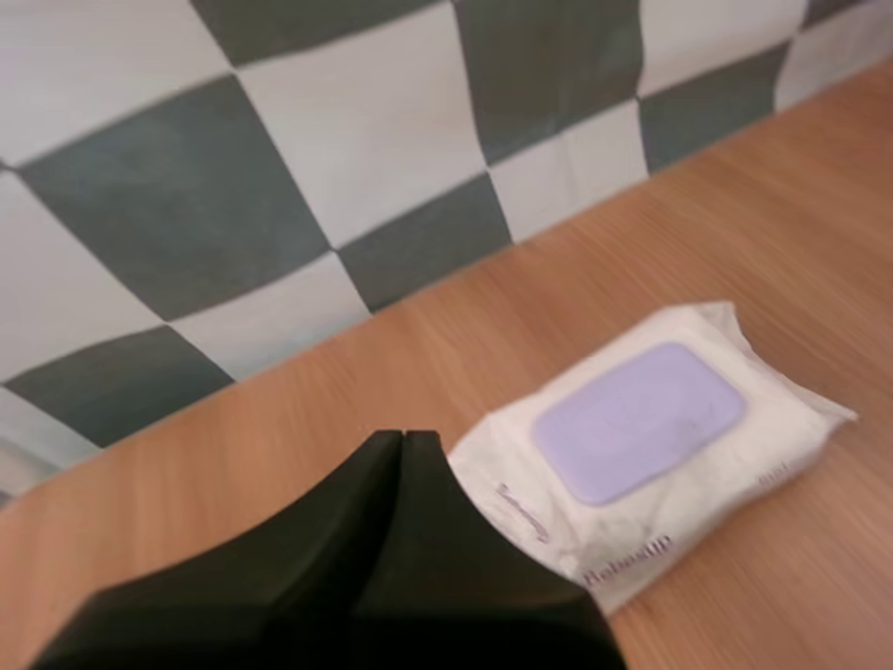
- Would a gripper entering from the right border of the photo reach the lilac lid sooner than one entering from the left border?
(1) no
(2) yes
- 2
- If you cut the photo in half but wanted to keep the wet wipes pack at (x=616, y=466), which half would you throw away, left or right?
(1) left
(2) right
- 1
